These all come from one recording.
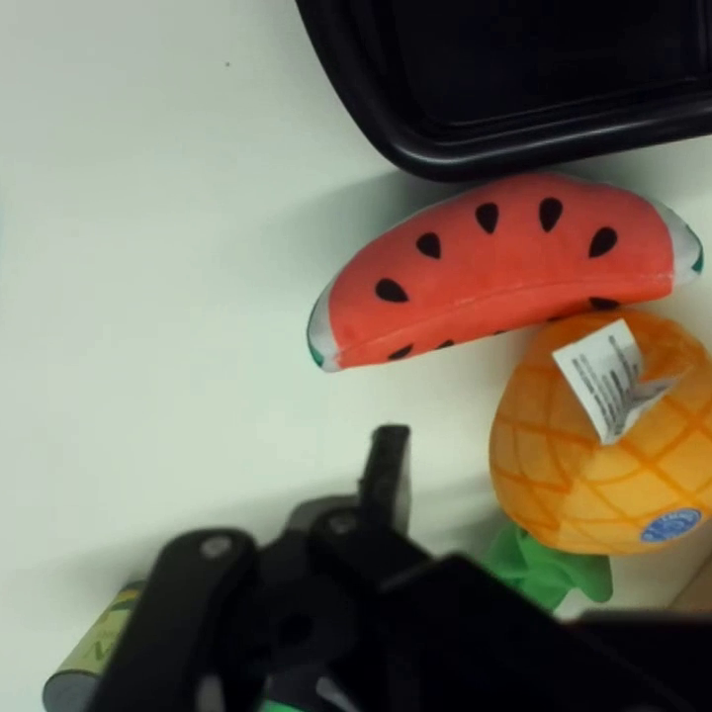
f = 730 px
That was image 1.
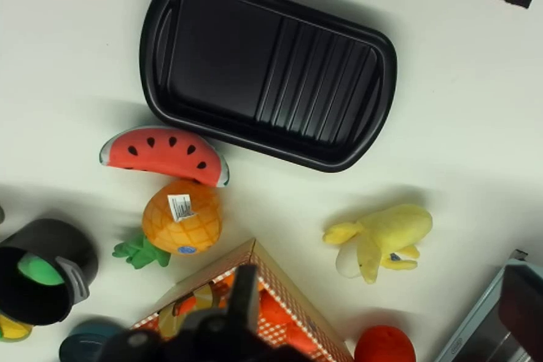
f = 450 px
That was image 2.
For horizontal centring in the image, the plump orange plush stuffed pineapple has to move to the right.
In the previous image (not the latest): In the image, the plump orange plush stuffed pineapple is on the right.
